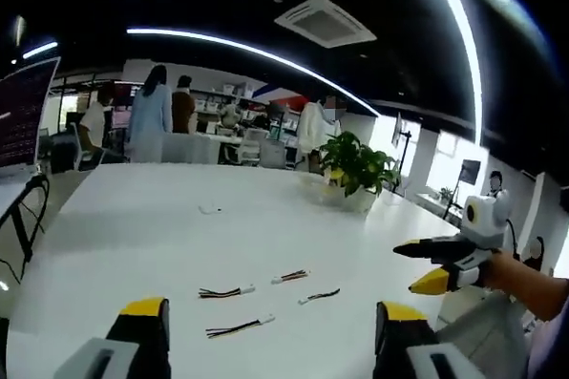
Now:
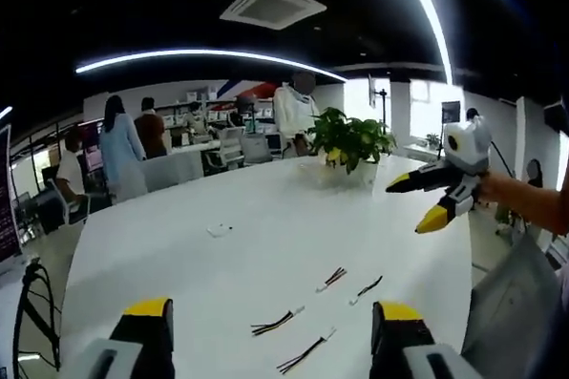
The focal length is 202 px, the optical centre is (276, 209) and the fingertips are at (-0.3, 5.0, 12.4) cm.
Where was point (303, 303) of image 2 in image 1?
[254, 285]
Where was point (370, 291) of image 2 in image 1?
[324, 299]
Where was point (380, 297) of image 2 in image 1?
[328, 305]
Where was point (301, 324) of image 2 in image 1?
[244, 302]
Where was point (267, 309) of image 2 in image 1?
[221, 281]
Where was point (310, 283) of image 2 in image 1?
[269, 273]
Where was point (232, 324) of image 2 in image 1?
[183, 282]
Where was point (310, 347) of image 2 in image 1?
[243, 325]
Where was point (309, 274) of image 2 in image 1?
[272, 266]
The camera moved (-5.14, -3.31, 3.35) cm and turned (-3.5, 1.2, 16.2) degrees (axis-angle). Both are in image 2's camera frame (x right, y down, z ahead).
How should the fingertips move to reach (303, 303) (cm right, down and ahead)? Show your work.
Match in image 1: (254, 285)
Lens distortion: too large to triangulate
Depth by eye ≈ 30.2 cm
Right of the camera ≈ 4.3 cm
Down from the camera ≈ 15.3 cm
From the fingertips = (right, down, depth) - fingertips = (4.3, 15.3, 30.2) - (-0.3, 5.0, 12.4) = (4.6, 10.3, 17.8) cm
If I closed now, would that point be between the fingertips? no
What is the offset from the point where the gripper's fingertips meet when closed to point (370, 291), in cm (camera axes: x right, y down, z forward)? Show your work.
Match in image 1: (324, 299)
Lens distortion: too large to triangulate
Depth by eye ≈ 30.9 cm
Right of the camera ≈ 16.7 cm
Down from the camera ≈ 14.6 cm
From the fingertips = (right, down, depth) - fingertips = (16.7, 14.6, 30.9) - (-0.3, 5.0, 12.4) = (17.0, 9.6, 18.5) cm
If I closed now, would that point be between the fingertips? no
